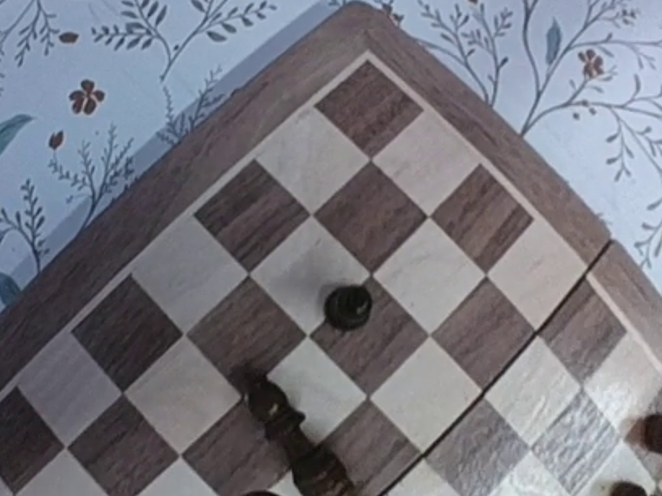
<question>Tell me how far into the scene the spot at pixel <631, 72> sits, measured from the camera. Use millimetres.</question>
<answer>Somewhere near 252 mm.</answer>
<question>Depth-wise, how much farther is the spot at pixel <260, 41> than the spot at pixel <395, 420>? Use millimetres.</question>
<answer>51 mm more distance.</answer>
<question>How far from the camera would you say the spot at pixel <307, 120> is? Use millimetres.</question>
<answer>It's roughly 203 mm from the lens.</answer>
<question>Can you tell how far the spot at pixel <313, 185> is from the camera? Use millimetres.</question>
<answer>The spot at pixel <313, 185> sits about 198 mm away.</answer>
<question>How far from the camera would you say the spot at pixel <283, 190> is? Use millimetres.</question>
<answer>197 mm or so.</answer>
